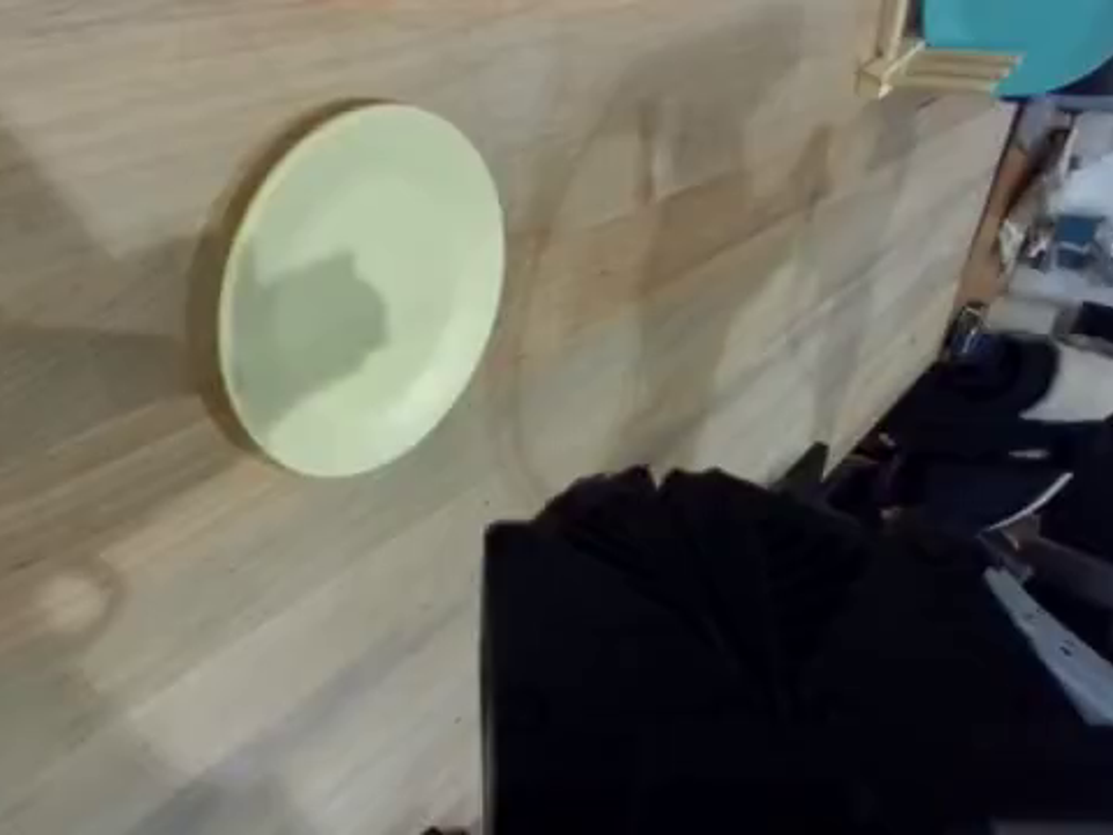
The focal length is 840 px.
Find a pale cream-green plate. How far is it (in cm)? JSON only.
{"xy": [360, 293], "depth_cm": 25.9}
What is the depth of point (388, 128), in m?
0.242
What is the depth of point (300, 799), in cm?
33.4
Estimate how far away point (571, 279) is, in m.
0.353
